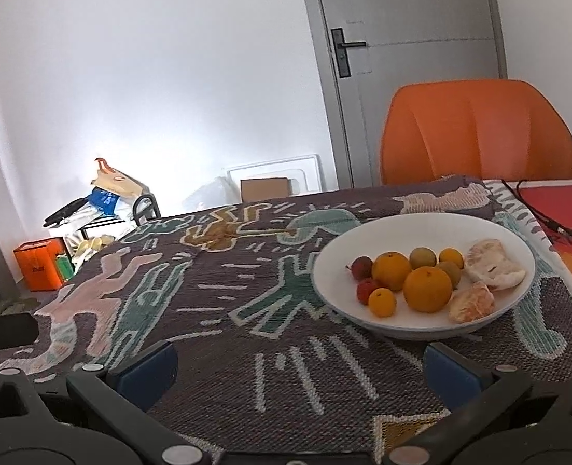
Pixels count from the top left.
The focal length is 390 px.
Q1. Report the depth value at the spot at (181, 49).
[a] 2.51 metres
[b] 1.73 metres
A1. b

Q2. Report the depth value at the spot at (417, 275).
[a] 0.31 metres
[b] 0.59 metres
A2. a

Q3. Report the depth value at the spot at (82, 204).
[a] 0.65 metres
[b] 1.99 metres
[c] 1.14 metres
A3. b

